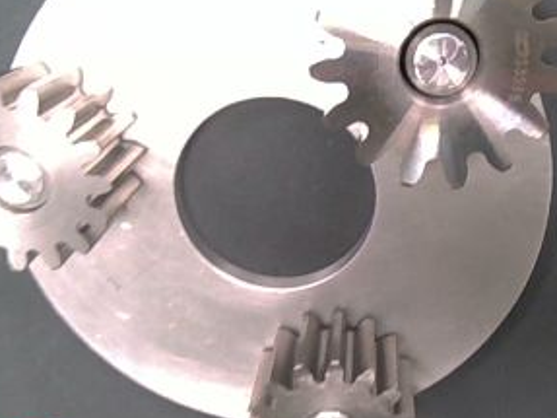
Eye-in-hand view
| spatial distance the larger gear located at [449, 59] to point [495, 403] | 11.7 cm. |
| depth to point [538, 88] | 13.4 cm. |
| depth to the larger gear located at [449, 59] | 13.7 cm. |
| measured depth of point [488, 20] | 13.1 cm. |
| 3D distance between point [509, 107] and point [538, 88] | 0.6 cm. |
